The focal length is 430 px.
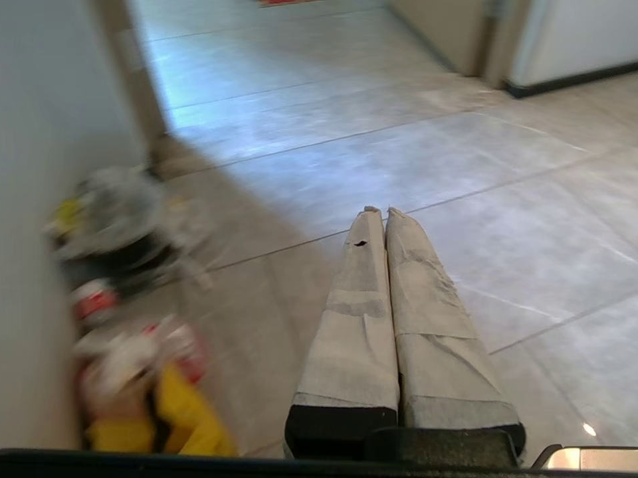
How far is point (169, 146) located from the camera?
1.33 meters

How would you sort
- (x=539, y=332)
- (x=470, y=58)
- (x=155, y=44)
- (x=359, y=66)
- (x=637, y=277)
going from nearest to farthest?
1. (x=539, y=332)
2. (x=637, y=277)
3. (x=470, y=58)
4. (x=359, y=66)
5. (x=155, y=44)

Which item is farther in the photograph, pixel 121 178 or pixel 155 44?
pixel 155 44

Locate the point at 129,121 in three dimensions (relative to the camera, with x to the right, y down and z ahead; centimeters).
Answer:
(-46.9, -29.4, 110.0)

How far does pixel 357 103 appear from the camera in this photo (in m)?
1.48

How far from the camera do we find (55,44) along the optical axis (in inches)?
35.78

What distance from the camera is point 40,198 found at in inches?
33.56

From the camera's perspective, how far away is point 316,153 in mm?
1280

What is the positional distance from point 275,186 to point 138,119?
39.6 centimetres

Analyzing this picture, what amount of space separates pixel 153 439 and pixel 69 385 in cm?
32.2

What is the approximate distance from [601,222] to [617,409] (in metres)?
0.51

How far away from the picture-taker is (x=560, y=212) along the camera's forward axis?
1.07m

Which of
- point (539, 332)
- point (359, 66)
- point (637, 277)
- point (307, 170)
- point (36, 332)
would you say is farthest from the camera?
point (359, 66)

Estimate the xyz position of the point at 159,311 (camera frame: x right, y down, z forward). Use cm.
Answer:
(-32.9, 15.1, 91.0)

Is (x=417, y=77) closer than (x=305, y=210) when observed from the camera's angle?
No

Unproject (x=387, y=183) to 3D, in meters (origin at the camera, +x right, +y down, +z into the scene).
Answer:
(0.187, -0.151, 1.172)

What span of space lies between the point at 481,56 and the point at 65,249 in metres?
1.43

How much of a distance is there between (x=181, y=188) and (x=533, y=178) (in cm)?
96.9

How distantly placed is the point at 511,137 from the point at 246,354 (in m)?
1.03

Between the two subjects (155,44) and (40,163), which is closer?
(40,163)

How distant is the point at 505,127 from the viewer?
1349 millimetres

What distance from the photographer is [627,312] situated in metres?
0.86

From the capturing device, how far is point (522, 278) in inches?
36.74
